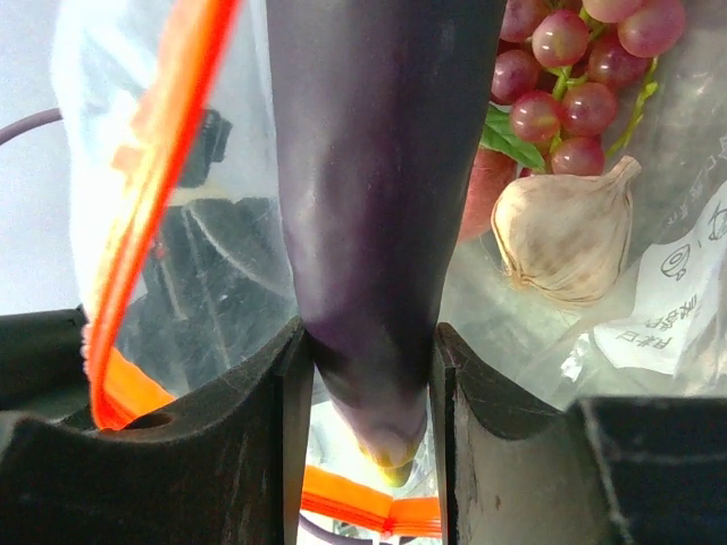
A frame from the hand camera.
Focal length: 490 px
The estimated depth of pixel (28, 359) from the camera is 230 millimetres.
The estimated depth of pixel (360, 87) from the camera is 84 millimetres.
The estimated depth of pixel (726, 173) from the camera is 154 millimetres.
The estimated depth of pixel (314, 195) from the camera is 100 millimetres.
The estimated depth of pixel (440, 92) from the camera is 85 millimetres.
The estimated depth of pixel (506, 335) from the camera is 284 millimetres.
